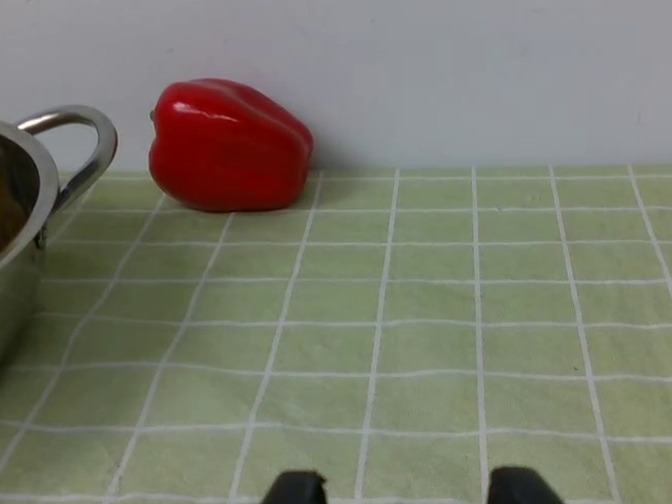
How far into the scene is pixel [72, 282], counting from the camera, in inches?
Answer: I'd say 18.0 in.
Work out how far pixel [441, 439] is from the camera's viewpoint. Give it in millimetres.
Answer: Maybe 340 mm.
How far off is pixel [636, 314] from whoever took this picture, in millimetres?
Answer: I'd estimate 403 mm.
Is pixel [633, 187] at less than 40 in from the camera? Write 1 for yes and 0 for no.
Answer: 1
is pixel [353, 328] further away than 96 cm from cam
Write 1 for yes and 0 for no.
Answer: 0
